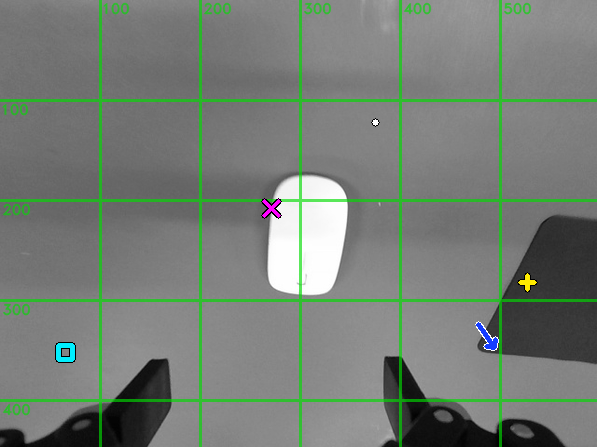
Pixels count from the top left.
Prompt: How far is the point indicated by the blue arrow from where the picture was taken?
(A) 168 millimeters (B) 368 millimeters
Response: (B) 368 millimeters

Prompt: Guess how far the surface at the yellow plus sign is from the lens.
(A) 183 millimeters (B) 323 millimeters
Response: (B) 323 millimeters

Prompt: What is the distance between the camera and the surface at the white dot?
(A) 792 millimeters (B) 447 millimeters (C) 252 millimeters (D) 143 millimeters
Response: (C) 252 millimeters

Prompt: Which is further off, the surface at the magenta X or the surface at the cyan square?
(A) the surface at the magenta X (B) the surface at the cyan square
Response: (B) the surface at the cyan square

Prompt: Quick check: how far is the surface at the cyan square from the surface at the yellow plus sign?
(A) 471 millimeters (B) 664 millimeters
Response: (A) 471 millimeters

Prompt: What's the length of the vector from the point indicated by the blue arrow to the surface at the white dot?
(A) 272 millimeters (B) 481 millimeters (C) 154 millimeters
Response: (A) 272 millimeters

